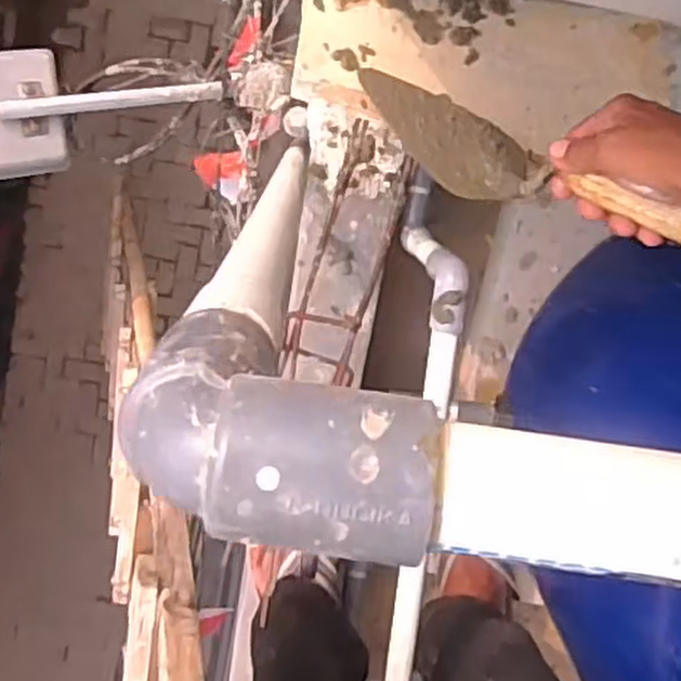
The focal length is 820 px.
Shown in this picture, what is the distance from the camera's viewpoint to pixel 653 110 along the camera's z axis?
514 mm

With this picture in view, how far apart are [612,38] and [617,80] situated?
4.3 centimetres

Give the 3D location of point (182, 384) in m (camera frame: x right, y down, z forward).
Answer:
(-0.033, 0.009, 0.174)

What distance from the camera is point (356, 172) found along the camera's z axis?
886 mm

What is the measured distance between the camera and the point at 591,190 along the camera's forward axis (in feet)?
1.82

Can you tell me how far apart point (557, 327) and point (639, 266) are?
0.388 feet

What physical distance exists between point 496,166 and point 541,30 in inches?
7.48

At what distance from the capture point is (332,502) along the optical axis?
0.528 ft

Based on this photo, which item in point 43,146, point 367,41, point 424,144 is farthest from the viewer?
point 43,146

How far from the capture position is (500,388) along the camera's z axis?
3.592 feet

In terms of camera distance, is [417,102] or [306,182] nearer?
[417,102]

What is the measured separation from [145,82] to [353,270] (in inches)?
13.46

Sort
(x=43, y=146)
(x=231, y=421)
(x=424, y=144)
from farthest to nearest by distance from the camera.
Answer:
(x=43, y=146) → (x=424, y=144) → (x=231, y=421)

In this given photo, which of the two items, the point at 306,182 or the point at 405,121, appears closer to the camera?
the point at 405,121

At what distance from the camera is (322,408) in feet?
0.54

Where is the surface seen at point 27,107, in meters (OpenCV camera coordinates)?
(-0.344, -0.255, 0.860)

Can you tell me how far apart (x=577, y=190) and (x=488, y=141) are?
95mm

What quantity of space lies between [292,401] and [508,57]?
61.3cm

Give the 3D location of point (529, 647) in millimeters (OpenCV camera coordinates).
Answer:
(217, 349, 1015)

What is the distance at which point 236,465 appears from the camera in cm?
15.9

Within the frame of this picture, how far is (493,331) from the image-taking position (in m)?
1.09

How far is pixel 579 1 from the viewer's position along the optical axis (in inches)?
29.53

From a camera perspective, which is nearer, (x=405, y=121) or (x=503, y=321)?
(x=405, y=121)
